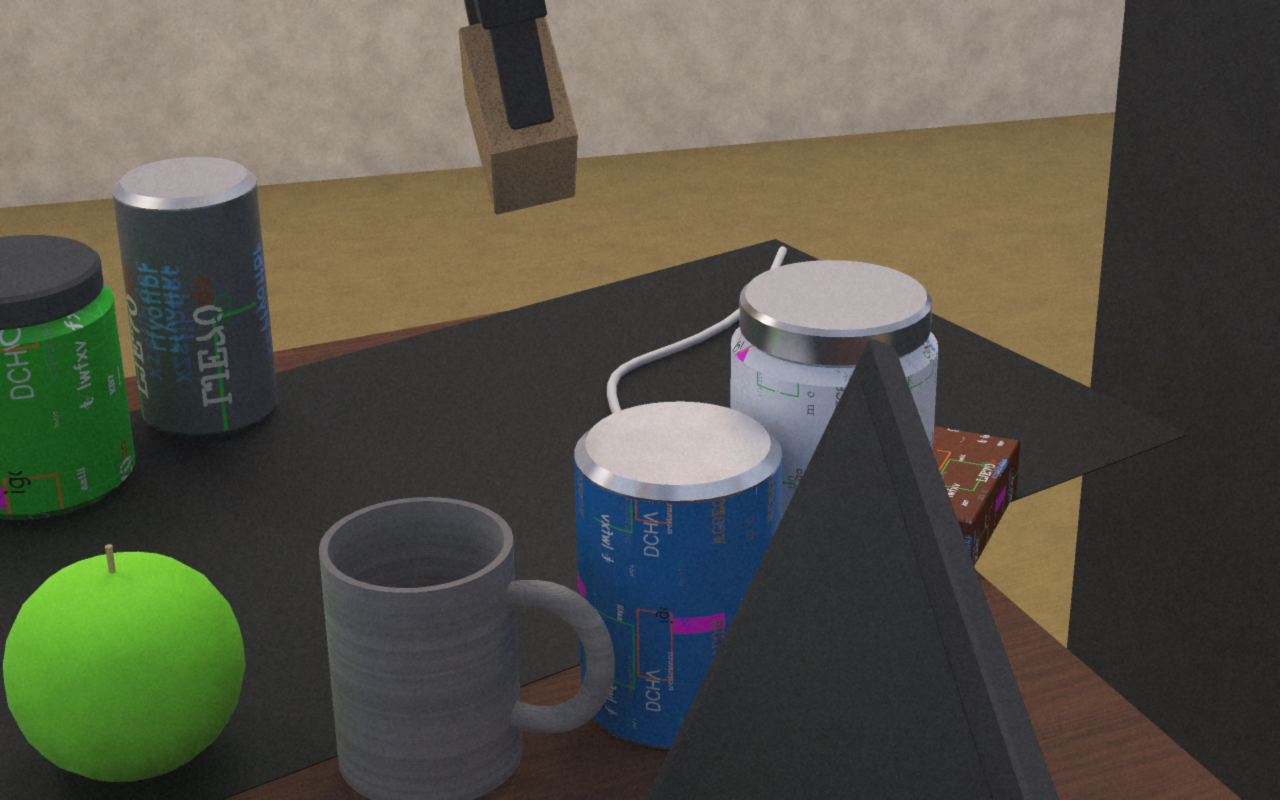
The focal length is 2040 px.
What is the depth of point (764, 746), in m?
0.517
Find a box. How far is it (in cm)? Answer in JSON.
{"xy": [522, 152], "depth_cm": 75.9}
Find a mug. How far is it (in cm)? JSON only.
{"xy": [439, 650], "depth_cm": 68.9}
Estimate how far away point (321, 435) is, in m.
0.981
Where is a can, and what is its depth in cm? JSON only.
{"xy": [196, 295], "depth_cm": 94.4}
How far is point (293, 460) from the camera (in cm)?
95.8
